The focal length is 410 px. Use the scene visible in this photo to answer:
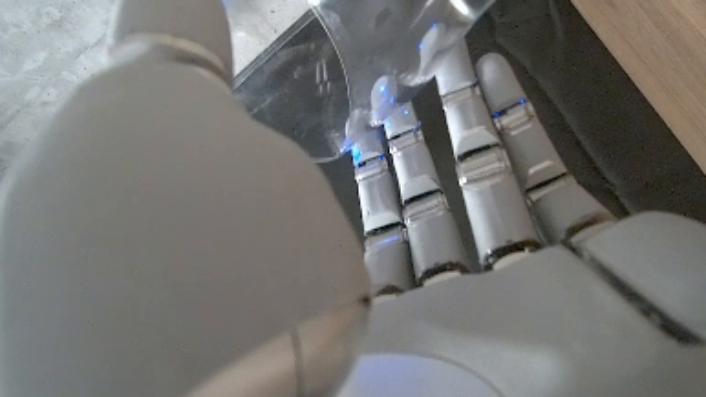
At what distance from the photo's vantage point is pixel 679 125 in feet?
1.262

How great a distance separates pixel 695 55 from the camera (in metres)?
0.302

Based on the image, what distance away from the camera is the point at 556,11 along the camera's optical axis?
0.525 m

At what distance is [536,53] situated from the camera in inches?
20.56

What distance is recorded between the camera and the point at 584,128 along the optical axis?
0.457 m

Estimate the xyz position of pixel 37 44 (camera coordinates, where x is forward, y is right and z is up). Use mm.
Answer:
(947, -703, 319)

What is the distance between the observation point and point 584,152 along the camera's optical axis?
1.470 feet

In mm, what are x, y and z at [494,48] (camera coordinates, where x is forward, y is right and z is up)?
(564, 205, 199)

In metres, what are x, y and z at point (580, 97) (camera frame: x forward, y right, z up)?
(0.471, 0.277, 0.112)

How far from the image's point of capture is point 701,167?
38.0 cm

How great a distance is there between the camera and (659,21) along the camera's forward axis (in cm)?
32.9

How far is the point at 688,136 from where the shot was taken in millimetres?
379
